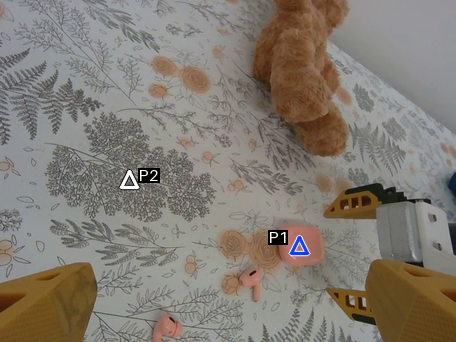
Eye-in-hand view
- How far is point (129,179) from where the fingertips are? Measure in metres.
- approx 0.198 m
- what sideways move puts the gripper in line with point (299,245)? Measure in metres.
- Something like 0.078 m right.
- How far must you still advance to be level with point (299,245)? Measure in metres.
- About 0.173 m, forward only.
